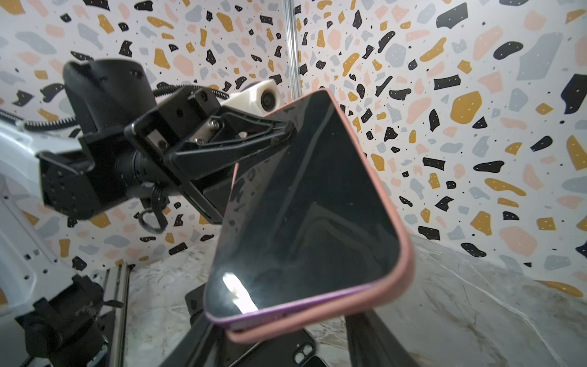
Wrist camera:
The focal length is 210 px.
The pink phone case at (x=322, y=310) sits 4 centimeters from the gripper's fingertips.
